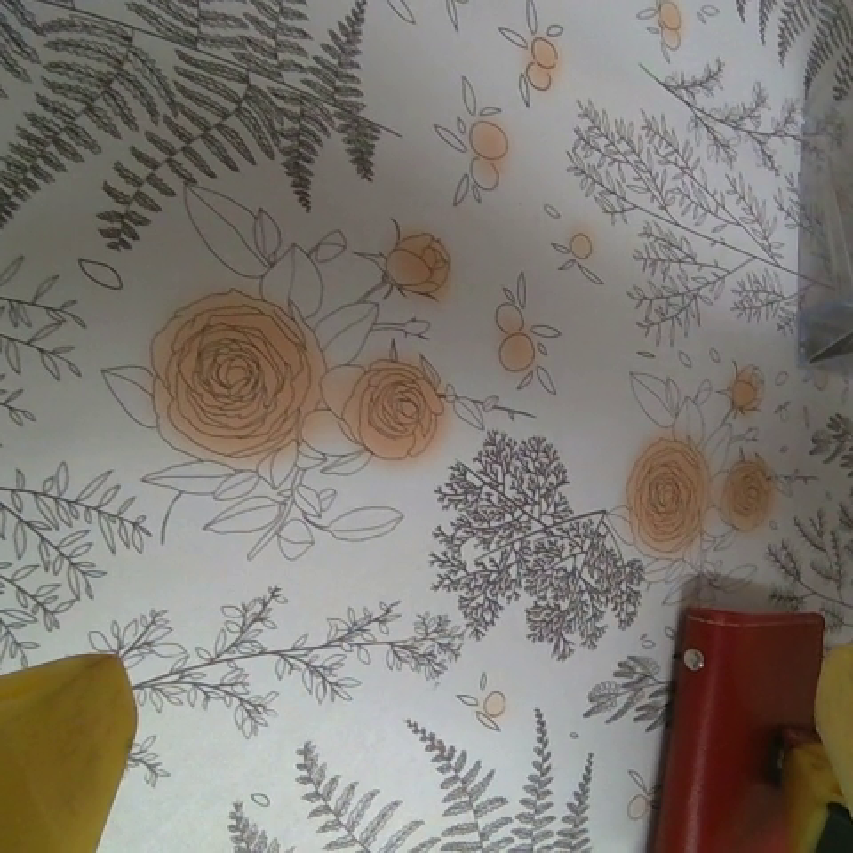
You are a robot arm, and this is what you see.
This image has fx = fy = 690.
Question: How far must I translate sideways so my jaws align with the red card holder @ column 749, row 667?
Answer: 95 mm right

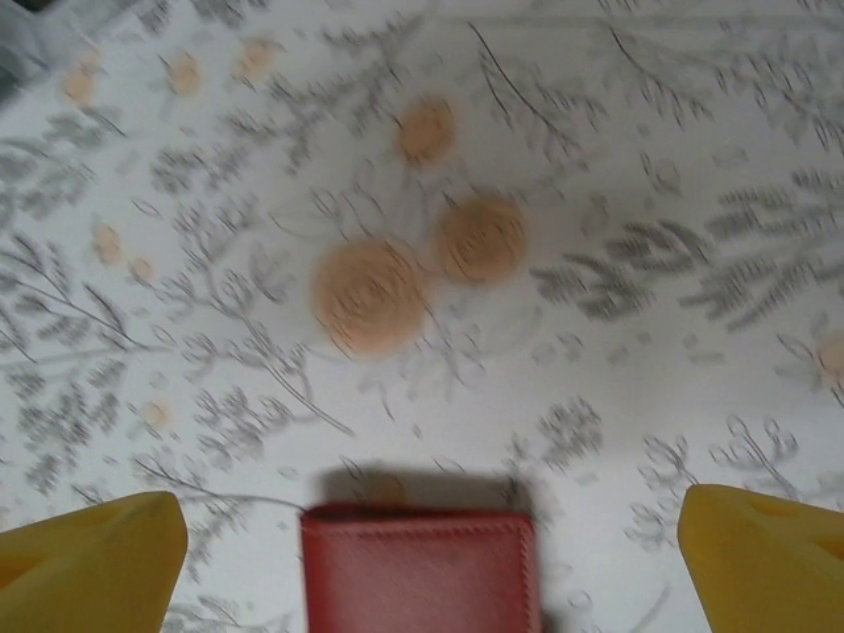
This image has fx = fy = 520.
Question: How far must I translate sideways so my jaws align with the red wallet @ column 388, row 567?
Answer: 12 mm left

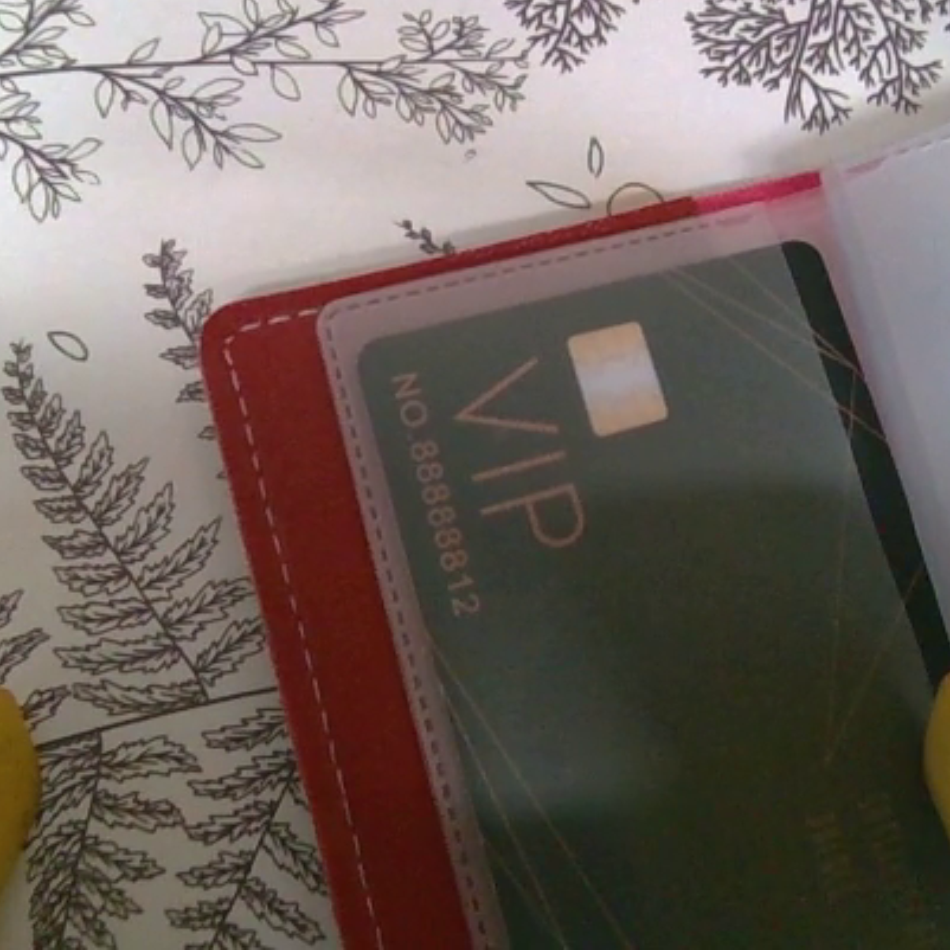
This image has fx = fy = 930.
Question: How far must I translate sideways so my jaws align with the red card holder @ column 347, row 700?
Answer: 13 mm left

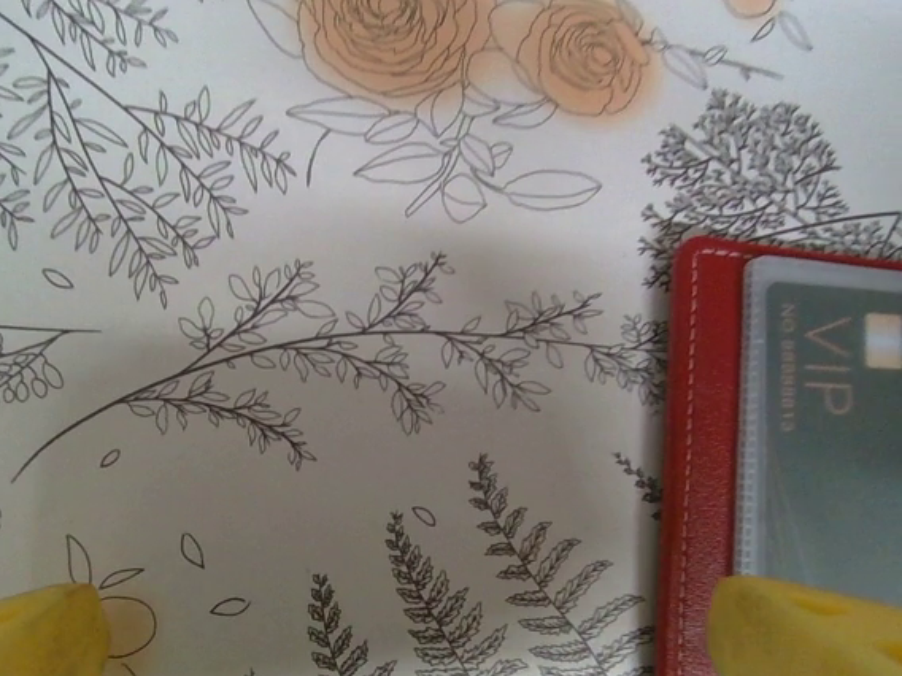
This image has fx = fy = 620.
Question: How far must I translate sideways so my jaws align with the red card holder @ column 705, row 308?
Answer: 58 mm right

